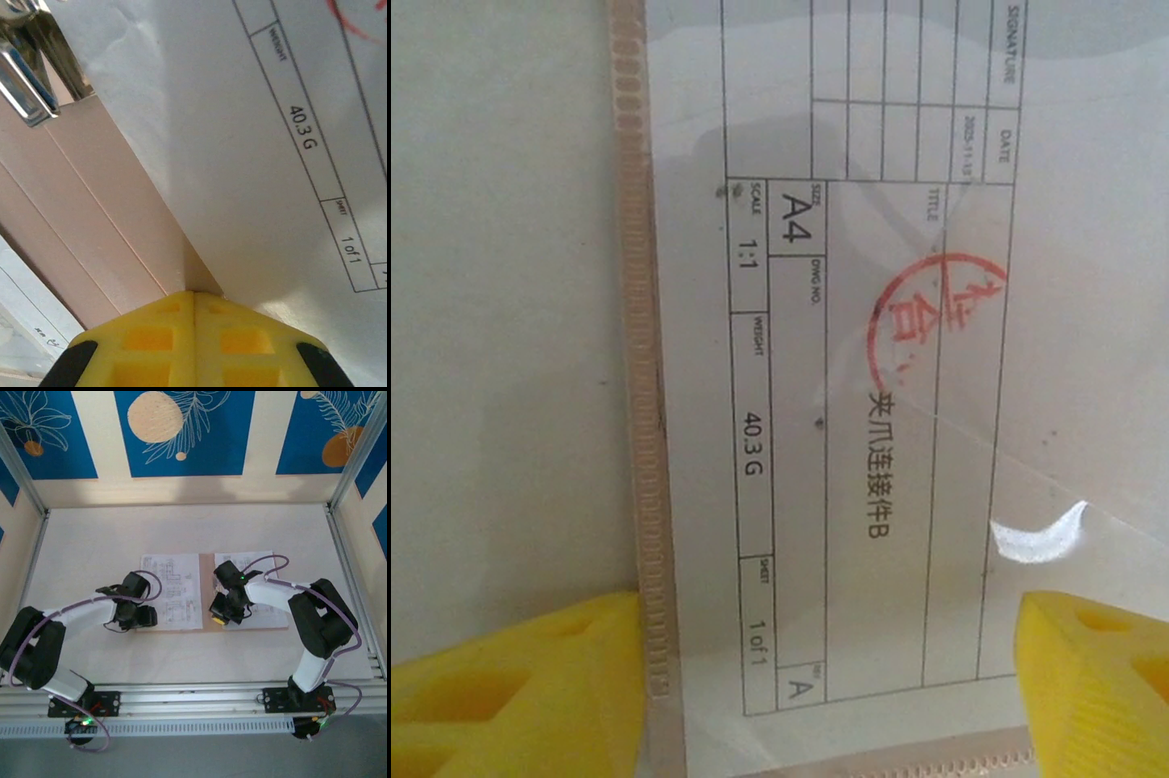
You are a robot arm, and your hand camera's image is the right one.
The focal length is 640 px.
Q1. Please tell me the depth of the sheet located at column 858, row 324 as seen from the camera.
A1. 8.9 centimetres

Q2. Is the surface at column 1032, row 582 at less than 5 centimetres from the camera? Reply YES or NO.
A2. NO

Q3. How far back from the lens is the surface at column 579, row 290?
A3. 8.4 centimetres

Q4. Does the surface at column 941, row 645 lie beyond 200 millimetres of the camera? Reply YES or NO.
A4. NO

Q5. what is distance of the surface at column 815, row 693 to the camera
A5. 10.5 centimetres

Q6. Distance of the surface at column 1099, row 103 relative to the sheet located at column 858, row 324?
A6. 4.5 centimetres

